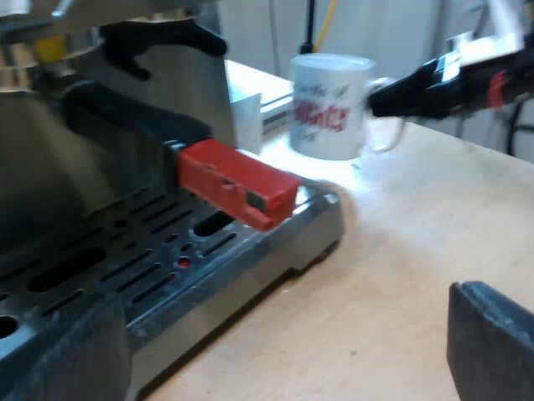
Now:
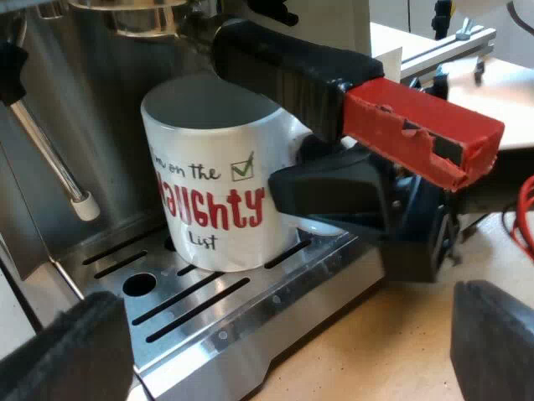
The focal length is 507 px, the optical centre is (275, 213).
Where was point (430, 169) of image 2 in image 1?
[246, 215]
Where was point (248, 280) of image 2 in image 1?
hidden
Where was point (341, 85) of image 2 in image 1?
[175, 146]
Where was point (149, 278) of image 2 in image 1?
[10, 321]
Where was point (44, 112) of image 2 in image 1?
out of view
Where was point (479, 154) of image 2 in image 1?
[280, 205]
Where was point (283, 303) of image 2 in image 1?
[149, 335]
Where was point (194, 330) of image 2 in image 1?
hidden
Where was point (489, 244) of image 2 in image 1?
[338, 267]
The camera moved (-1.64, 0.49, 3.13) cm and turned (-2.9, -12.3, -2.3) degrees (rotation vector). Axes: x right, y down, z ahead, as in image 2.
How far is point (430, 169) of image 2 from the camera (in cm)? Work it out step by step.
Match in image 1: (246, 215)
Lens distortion: small
Without the rotation = (246, 215) rotated by (2.9, 12.3, 2.3) degrees = (356, 190)
Shift in x = 356 - 430 = -74 px
Pixels from centre = 356 - 275 = 81 px
Depth = (focal length × move right - pixels from centre × move ahead) / shift = (507 × (-1.64) - 81 × 3.13) / (-74) = (-831.48 - 253.53) / (-74) = -1085.01 / (-74) = 14.7 cm
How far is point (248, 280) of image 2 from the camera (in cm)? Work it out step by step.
Match in image 1: hidden, so can't triangulate
Depth ≈ 30.3 cm
